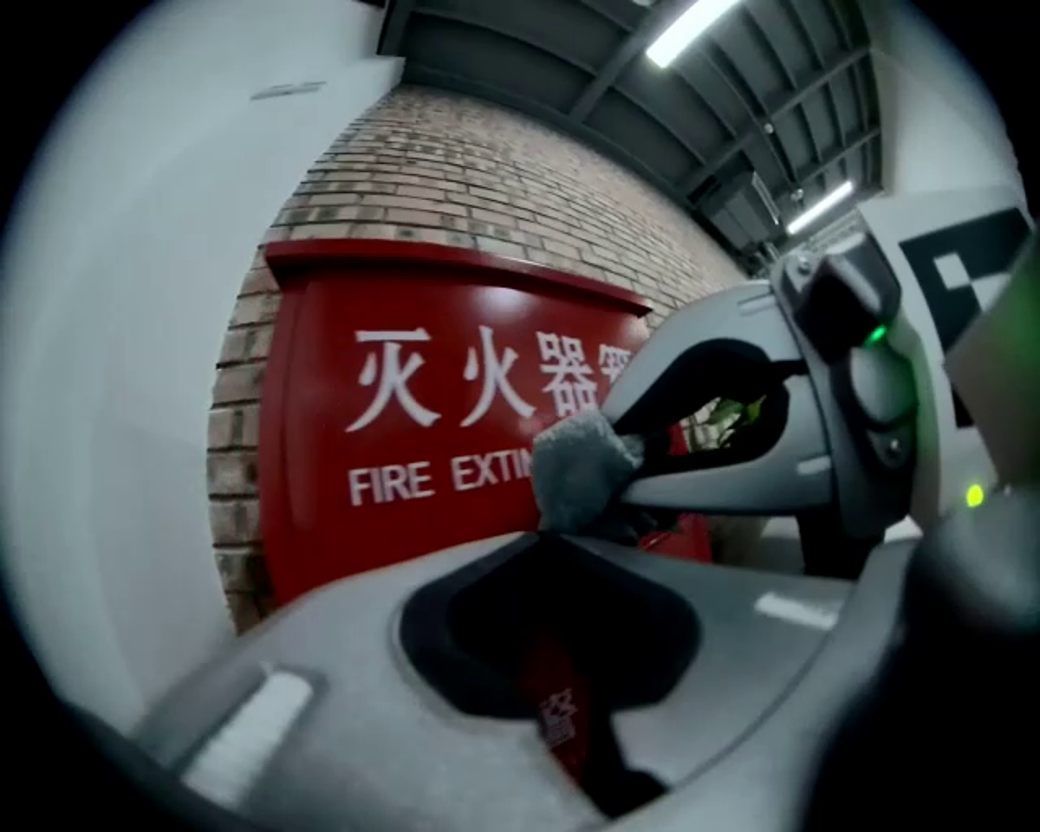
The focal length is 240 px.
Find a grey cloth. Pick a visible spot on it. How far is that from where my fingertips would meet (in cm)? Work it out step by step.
Where the fingertips would meet: at (546, 524), depth ≈ 11.0 cm
Grey cloth: at (582, 463), depth ≈ 9.6 cm
Forward = object depth − fingertip depth = 9.6 − 11.0 = -1.4 cm
Right of the fingertips ≈ 1.3 cm
Down from the fingertips ≈ -3.3 cm
Total distance = √(forward² + right² + down²) = √((-1.4)² + 1.3² + (-3.3)²) = 3.8 cm
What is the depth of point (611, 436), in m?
0.09
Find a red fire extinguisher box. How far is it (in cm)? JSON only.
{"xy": [420, 364], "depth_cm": 13.5}
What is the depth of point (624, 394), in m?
0.11
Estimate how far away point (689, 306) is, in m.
0.09
